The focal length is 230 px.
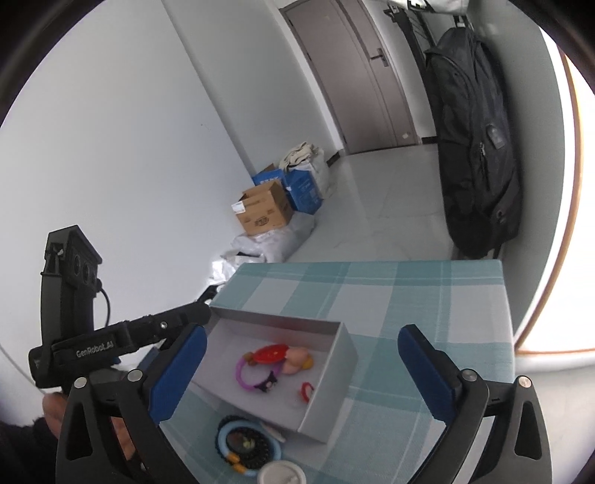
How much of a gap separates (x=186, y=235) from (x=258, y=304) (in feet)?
2.927

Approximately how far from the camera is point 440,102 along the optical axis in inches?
10.35

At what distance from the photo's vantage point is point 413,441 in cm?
12.1

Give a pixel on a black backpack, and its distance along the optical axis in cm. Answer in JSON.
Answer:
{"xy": [480, 149], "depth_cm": 24.3}

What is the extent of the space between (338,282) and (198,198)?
1034 mm

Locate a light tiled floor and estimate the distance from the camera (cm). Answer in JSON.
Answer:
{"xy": [376, 209], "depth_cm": 125.0}

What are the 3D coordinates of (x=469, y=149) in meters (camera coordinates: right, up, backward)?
(0.262, 0.171, -0.259)

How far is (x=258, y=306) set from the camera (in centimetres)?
33.2

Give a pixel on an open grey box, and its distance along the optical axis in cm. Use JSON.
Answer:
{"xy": [344, 357], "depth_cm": 17.6}

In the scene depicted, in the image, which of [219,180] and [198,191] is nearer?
[198,191]

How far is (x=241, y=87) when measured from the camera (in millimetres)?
1239

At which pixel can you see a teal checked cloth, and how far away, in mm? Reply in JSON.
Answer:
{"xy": [428, 298], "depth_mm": 225}

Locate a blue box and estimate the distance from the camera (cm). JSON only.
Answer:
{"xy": [303, 190], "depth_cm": 137.9}

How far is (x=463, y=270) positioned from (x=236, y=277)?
36.9 centimetres

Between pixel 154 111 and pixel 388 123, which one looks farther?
pixel 388 123

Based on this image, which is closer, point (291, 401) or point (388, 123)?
point (291, 401)

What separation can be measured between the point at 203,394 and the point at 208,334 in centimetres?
7.9

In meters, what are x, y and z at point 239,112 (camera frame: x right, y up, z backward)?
(-0.425, 0.973, -1.267)

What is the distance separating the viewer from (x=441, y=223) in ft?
3.024

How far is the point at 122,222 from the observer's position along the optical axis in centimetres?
76.7

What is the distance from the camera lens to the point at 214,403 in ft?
0.711

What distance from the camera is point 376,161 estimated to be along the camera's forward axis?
1890mm

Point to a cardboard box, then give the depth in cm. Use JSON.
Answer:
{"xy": [266, 210], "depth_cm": 116.8}
